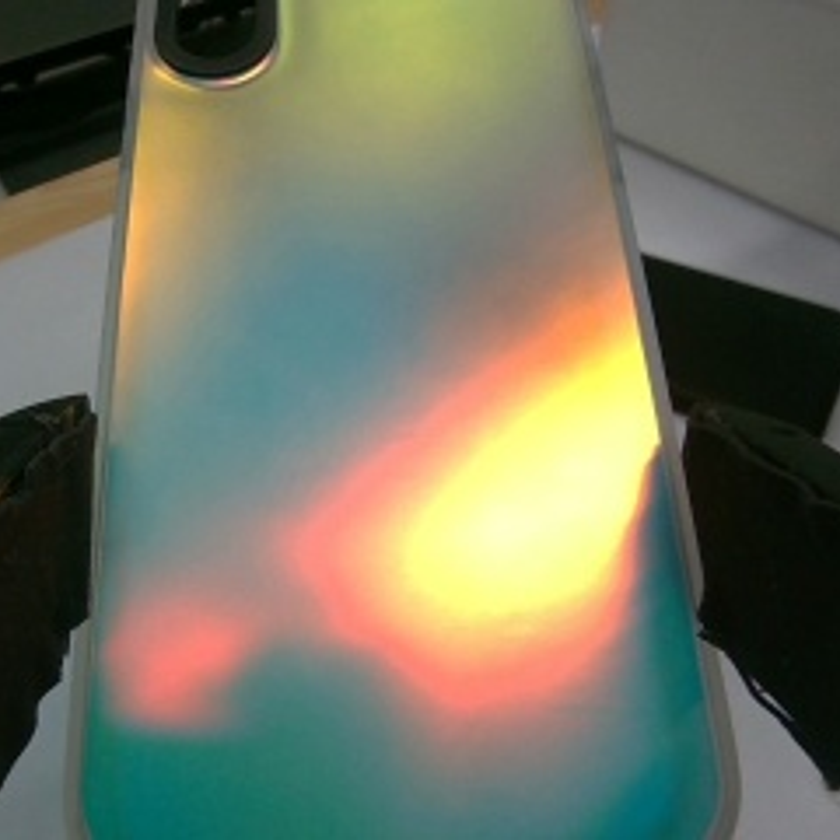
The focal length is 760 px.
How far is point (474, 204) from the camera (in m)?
0.10
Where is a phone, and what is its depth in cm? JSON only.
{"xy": [400, 659], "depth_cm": 8.0}
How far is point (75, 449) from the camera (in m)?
0.08
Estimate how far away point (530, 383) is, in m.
0.09
